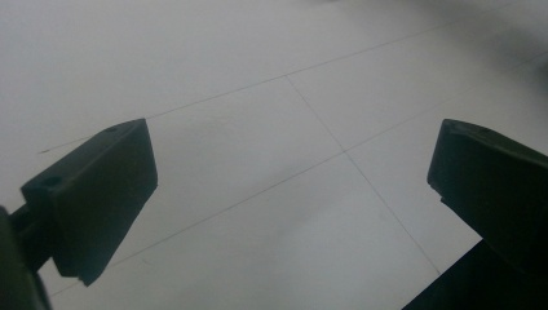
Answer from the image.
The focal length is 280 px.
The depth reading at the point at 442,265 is 19.3 cm.
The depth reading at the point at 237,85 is 24.7 cm.
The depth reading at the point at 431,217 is 21.1 cm.
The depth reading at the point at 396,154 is 23.6 cm.
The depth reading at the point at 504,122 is 28.0 cm.
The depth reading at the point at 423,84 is 28.9 cm.
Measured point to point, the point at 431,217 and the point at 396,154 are 5.6 cm apart.
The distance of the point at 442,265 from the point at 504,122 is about 18.1 cm.
